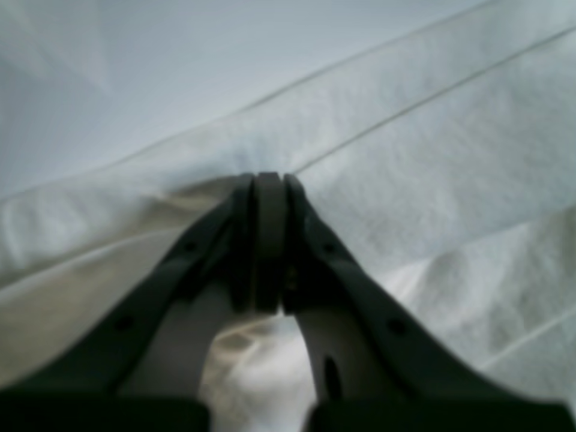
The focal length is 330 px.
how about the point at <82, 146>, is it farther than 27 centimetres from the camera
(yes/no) no
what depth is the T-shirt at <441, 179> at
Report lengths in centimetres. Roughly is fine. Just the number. 13
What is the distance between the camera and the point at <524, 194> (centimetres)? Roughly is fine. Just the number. 13
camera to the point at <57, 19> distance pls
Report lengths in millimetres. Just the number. 117
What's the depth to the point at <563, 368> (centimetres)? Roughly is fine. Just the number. 13
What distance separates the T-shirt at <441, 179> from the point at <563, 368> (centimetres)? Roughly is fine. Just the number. 9
